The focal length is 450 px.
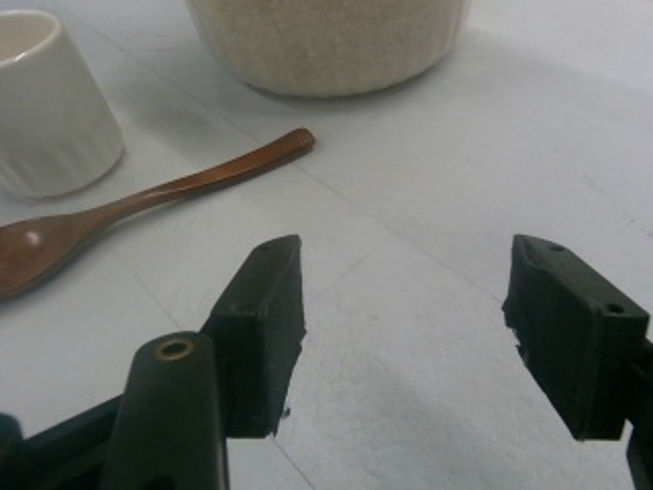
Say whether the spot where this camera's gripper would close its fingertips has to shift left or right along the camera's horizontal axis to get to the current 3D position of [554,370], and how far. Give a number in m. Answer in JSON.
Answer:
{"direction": "right", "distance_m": 0.022}

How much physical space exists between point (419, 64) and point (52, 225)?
7.83 inches

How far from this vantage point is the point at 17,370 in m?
0.17

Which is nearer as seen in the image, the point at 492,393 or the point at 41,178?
the point at 492,393

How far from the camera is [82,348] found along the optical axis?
17.7 cm

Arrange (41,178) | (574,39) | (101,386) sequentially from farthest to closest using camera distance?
(574,39)
(41,178)
(101,386)

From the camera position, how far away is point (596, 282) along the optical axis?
0.241 feet

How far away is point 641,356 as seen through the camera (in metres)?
0.07

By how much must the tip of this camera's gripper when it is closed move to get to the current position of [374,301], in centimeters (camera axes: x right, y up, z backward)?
(0.0, -1.6, -6.2)

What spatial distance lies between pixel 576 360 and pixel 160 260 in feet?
0.57

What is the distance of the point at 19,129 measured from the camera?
202mm

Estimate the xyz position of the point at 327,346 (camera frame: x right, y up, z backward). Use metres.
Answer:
(0.001, -0.037, -0.164)

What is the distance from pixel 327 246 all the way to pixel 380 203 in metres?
0.03

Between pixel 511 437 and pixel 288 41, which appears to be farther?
pixel 288 41

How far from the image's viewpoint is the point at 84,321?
0.605 feet

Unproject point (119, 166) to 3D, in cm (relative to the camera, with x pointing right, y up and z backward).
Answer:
(-11.0, 4.2, -24.7)

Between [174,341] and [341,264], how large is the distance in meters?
0.12

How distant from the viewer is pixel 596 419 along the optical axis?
69mm

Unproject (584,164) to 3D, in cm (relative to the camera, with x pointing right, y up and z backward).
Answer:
(12.7, 4.0, -20.7)

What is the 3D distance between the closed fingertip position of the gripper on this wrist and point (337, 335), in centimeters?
6.3

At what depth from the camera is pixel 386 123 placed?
24.5 centimetres

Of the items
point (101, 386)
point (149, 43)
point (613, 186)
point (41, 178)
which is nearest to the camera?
point (101, 386)

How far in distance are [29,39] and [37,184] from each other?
0.07 metres

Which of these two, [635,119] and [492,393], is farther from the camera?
[635,119]

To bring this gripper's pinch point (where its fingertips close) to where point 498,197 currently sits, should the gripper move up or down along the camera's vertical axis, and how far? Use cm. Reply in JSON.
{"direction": "up", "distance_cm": 2.9}

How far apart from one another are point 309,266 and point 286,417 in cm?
6.2

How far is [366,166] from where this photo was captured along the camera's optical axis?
0.23m
